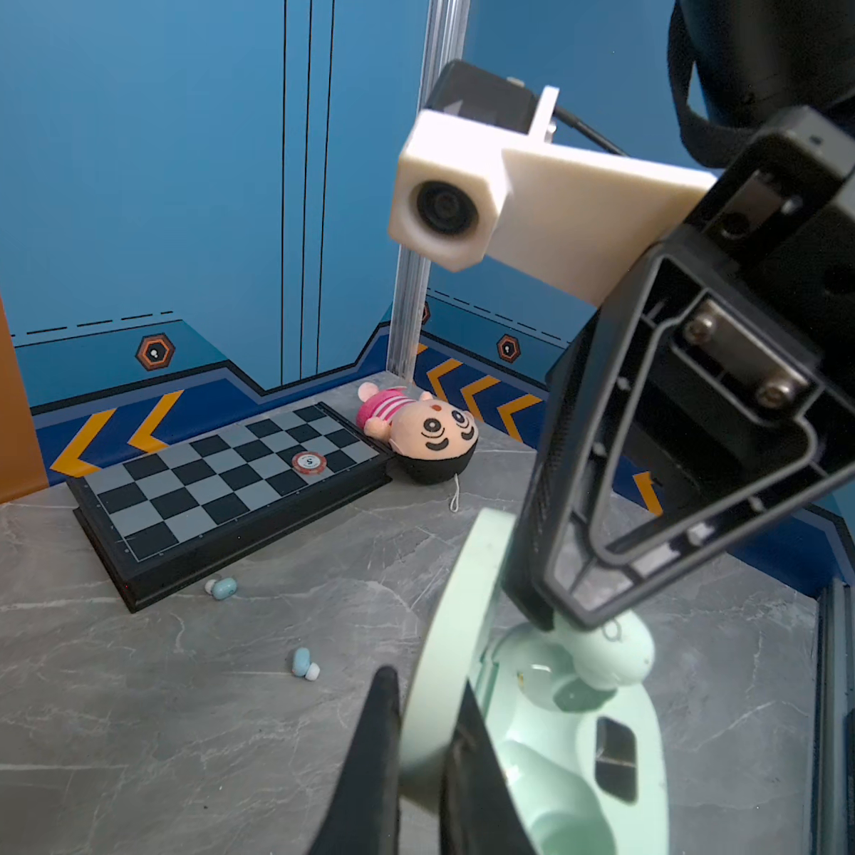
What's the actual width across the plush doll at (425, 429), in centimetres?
approximately 9.4 centimetres
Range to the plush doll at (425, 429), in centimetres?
approximately 59.7 centimetres
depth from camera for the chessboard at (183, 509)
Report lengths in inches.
approximately 18.8 inches
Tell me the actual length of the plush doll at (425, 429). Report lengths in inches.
approximately 6.6 inches
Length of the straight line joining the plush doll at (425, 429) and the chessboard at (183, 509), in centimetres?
approximately 27.9 centimetres
